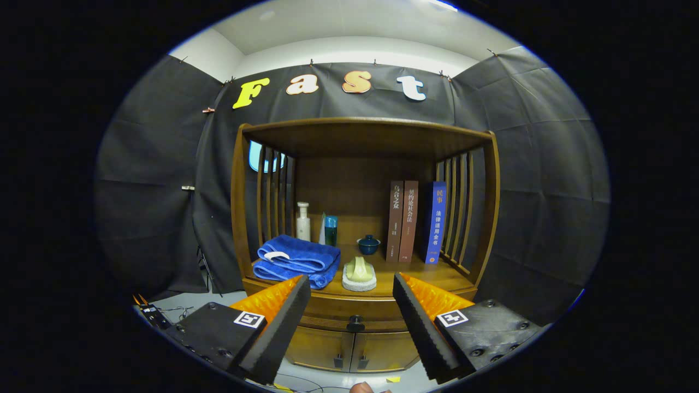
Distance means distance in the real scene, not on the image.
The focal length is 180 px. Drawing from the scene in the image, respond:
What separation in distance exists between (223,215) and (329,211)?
868 millimetres

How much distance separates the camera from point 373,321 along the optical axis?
1.026 feet

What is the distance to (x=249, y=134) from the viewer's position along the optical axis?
31.7 cm

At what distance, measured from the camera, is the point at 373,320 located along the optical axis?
31.3 centimetres

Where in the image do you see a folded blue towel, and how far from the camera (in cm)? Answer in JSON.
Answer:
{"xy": [297, 265], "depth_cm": 35.5}

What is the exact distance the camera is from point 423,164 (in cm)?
62.1

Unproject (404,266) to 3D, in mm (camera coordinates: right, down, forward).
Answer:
(141, 200, 455)

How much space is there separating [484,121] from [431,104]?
1.307 feet

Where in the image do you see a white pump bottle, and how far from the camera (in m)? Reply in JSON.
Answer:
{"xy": [303, 222], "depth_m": 0.530}

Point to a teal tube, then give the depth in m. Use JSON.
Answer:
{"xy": [330, 229], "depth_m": 0.527}

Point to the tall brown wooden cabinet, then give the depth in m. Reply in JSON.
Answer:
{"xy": [363, 218], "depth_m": 0.650}

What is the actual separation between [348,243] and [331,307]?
1.168ft

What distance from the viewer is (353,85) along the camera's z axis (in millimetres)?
956

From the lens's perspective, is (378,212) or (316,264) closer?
(316,264)

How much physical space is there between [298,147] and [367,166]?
26.7cm

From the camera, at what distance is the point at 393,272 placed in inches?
16.58

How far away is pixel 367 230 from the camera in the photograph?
652 mm

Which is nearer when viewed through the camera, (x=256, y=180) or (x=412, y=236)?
(x=412, y=236)

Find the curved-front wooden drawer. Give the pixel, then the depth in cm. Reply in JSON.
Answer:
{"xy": [349, 308], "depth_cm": 31.1}

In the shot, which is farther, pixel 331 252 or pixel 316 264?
pixel 331 252

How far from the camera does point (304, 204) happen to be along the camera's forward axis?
1.727 feet

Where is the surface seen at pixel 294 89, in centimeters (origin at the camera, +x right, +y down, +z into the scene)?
(-41.7, -91.5, 94.6)

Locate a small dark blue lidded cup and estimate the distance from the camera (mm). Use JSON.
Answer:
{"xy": [368, 244], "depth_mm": 536}
